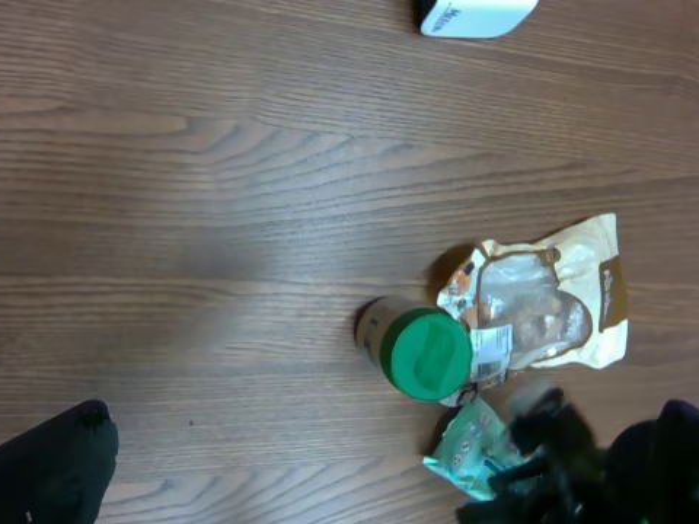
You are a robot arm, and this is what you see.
**Question:** Compute the norm of the vector from the tan pouch @ x=551, y=297 to pixel x=396, y=336. Use mm.
**Answer:** 182 mm.

